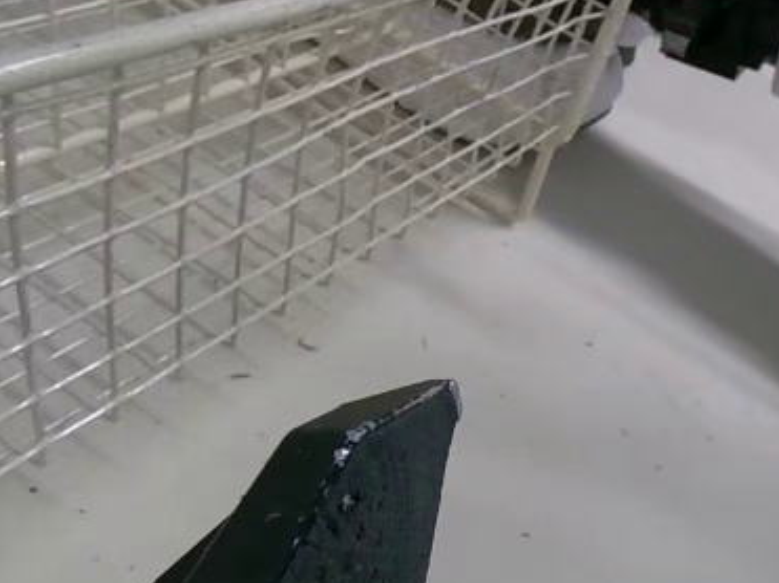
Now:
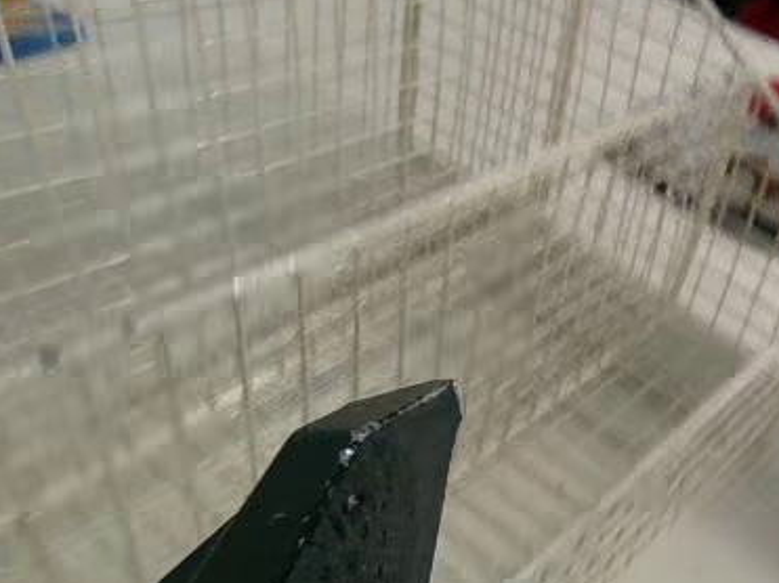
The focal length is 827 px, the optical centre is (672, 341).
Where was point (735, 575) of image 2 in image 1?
[474, 363]
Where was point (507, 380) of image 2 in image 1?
[164, 111]
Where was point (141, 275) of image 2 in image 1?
out of view
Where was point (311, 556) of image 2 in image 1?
on the gripper
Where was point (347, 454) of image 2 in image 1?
on the gripper
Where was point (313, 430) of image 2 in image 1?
on the gripper
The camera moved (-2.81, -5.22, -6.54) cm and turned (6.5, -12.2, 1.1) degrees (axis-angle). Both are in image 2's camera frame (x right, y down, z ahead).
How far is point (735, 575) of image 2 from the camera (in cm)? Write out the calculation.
Match in image 1: (474, 363)
Lens distortion: small
Without the rotation = (474, 363) rotated by (-6.5, 12.2, -1.1) degrees = (654, 458)
Shift in y = 458 - 575 = -117 px
Pixels from centre = 458 - 341 = 117 px
Depth = (focal length · move down - pixels from centre · move ahead) / shift = (827 · (-5.22) - 117 · (-6.54)) / (-117) = (-4316.94 - (-765.18)) / (-117) = -3551.76 / (-117) = 30.4 cm
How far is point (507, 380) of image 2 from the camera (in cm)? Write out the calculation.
Match in image 1: (164, 111)
Lens distortion: too large to triangulate
Depth ≈ 33.6 cm
